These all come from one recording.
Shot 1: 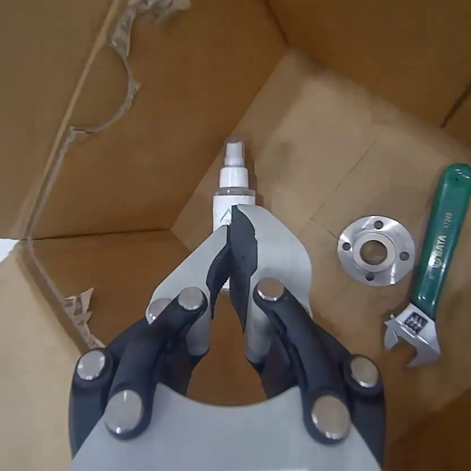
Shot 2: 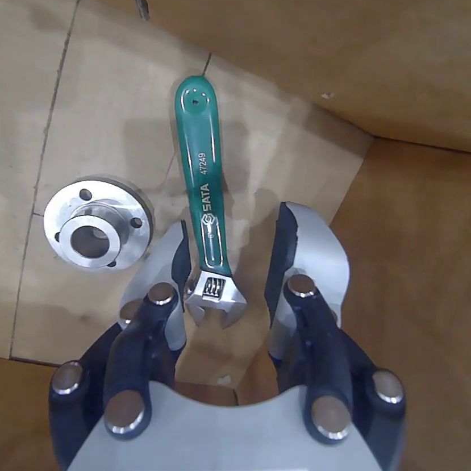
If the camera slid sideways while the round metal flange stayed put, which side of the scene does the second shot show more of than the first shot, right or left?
right
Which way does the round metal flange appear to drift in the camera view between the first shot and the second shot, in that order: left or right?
left
